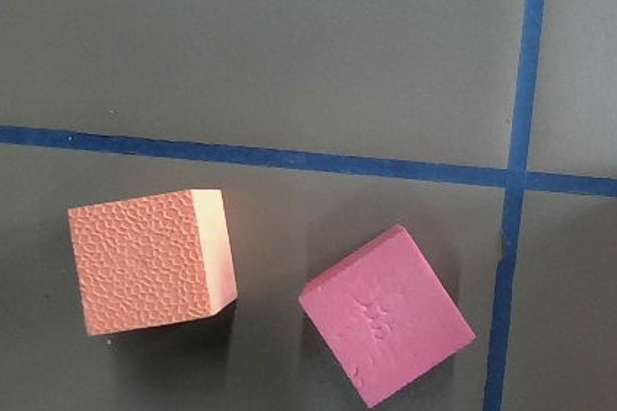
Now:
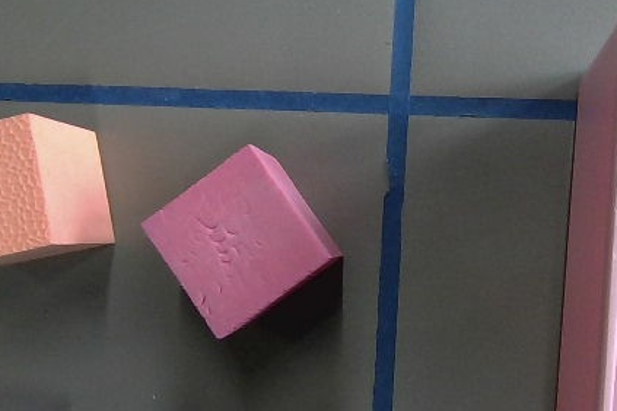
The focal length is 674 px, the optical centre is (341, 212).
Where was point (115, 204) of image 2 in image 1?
[239, 261]
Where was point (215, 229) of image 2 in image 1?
[369, 307]
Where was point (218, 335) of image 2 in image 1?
[369, 405]
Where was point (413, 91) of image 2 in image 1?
[530, 167]
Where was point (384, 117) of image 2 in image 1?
[500, 190]
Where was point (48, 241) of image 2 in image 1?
[208, 312]
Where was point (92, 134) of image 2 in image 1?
[219, 193]
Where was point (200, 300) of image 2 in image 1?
[353, 372]
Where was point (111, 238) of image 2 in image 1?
[235, 293]
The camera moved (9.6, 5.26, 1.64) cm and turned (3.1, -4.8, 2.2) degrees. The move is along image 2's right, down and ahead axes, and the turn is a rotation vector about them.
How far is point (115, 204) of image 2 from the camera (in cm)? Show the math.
Same point in image 1: (239, 261)
Lens distortion: small
Corrected for the turn = (239, 261) rotated by (-3.1, 4.8, -2.2) degrees = (298, 300)
Disparity in x = 298 - 115 = 183 px
Pixels from centre = 298 - 341 = -43 px
Depth = (focal length * move right - pixels from centre * move ahead) / disparity = (674 * 9.6 - (-43) * 1.64) / 183 = (6470.4 - (-70.52)) / 183 = 6540.92 / 183 = 35.7 cm
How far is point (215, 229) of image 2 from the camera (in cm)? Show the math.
Same point in image 1: (369, 307)
Lens distortion: small
Corrected for the turn = (369, 307) rotated by (-3.1, 4.8, -2.2) degrees = (431, 343)
Disparity in x = 431 - 215 = 216 px
Pixels from centre = 431 - 341 = 90 px
Depth = (focal length * move right - pixels from centre * move ahead) / disparity = (674 * 9.6 - 90 * 1.64) / 216 = (6470.4 - 147.6) / 216 = 6322.8 / 216 = 29.3 cm
